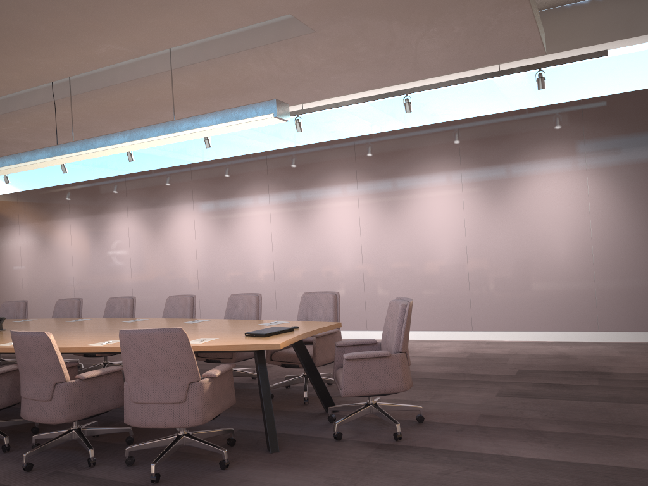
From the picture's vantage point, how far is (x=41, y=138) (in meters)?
7.41

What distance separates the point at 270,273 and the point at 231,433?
5.17m

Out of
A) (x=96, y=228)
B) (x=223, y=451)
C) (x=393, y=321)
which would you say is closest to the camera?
(x=223, y=451)

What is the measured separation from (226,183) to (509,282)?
4817 mm

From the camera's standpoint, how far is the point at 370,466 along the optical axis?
11.5 ft

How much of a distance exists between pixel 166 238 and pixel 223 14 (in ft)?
21.7

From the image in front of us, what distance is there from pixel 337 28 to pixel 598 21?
4.28 metres

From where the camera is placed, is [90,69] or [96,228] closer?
[90,69]

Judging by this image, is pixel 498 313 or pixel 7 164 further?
pixel 498 313

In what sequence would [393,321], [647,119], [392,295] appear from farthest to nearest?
[392,295]
[647,119]
[393,321]

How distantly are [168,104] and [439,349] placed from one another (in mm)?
4432

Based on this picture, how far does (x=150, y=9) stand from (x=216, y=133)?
1.11 metres

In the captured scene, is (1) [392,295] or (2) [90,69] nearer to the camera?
(2) [90,69]

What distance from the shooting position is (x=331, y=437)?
4085 millimetres

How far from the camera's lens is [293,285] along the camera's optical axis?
351 inches

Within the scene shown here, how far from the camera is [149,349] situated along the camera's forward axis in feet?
11.4

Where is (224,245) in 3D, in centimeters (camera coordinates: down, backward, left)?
(4, -952, 169)

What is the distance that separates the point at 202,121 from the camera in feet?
15.0

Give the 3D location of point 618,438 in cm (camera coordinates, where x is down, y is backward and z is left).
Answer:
(128, -369, -194)

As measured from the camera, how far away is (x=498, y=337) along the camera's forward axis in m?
7.54

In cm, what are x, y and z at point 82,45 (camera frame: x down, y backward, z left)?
(-155, -440, 189)

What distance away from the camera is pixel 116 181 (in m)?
10.6

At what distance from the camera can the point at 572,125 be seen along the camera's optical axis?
7.09 metres
